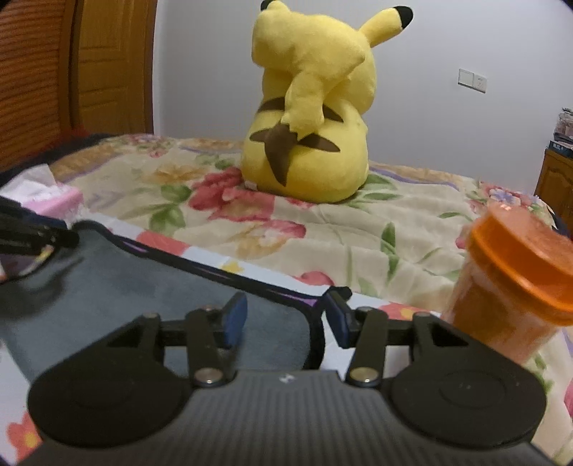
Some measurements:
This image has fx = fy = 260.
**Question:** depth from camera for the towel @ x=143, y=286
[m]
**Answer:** 0.212 m

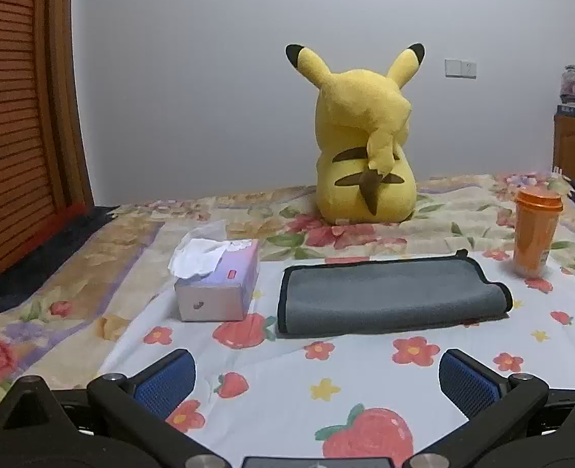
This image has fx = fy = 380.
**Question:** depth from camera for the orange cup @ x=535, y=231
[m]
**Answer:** 0.487 m

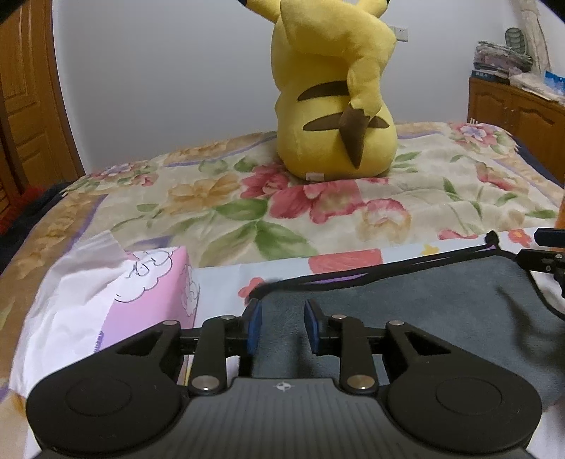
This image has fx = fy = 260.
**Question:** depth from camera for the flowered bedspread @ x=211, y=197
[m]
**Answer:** 0.453 m

